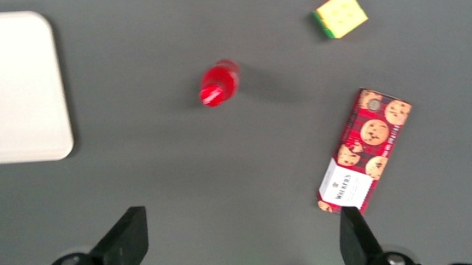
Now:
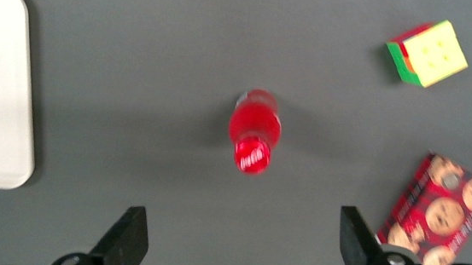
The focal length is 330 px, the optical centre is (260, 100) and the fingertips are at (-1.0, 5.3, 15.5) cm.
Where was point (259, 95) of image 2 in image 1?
[224, 62]
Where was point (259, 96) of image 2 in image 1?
[224, 63]
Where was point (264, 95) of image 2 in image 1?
[228, 63]
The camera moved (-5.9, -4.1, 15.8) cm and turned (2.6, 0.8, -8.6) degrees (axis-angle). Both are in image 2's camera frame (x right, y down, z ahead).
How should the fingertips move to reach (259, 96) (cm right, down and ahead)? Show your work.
Same point in image 1: (224, 63)
Lens distortion: small
Corrected for the turn = (224, 63) rotated by (-2.6, -0.8, 8.6) degrees = (224, 73)
Shift in x = 224 - 259 = -35 px
Pixels from centre = 224 - 260 = -36 px
Depth = (focal length × move right - pixels from centre × move ahead) / shift = (330 × (-5.9) - (-36) × 15.8) / (-35) = (-1947 - (-568.8)) / (-35) = -1378.2 / (-35) = 39.4 cm
Right of the camera = (x - centre x) × depth / focal length = (259 - 260) × 39.4 / 330 = -0.1 cm
Down from the camera = (y - centre y) × depth / focal length = (96 - 100) × 39.4 / 330 = -0.5 cm
From the fingertips = (right, down, depth) - fingertips = (-0.1, -0.5, 39.4) - (-1.0, 5.3, 15.5) = (0.9, -5.8, 23.9) cm
If I closed now, would that point be between the fingertips? no
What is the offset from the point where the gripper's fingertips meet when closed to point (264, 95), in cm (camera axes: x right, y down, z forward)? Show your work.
Same point in image 1: (228, 63)
Lens distortion: small
Corrected for the turn = (228, 63) rotated by (-2.6, -0.8, 8.6) degrees = (228, 73)
Shift in x = 228 - 264 = -36 px
Pixels from centre = 228 - 260 = -32 px
Depth = (focal length × move right - pixels from centre × move ahead) / shift = (330 × (-5.9) - (-32) × 15.8) / (-36) = (-1947 - (-505.6)) / (-36) = -1441.4 / (-36) = 40.0 cm
Right of the camera = (x - centre x) × depth / focal length = (264 - 260) × 40.0 / 330 = 0.5 cm
Down from the camera = (y - centre y) × depth / focal length = (95 - 100) × 40.0 / 330 = -0.6 cm
From the fingertips = (right, down, depth) - fingertips = (0.5, -0.6, 40.0) - (-1.0, 5.3, 15.5) = (1.5, -5.9, 24.5) cm
If I closed now, would that point be between the fingertips? no
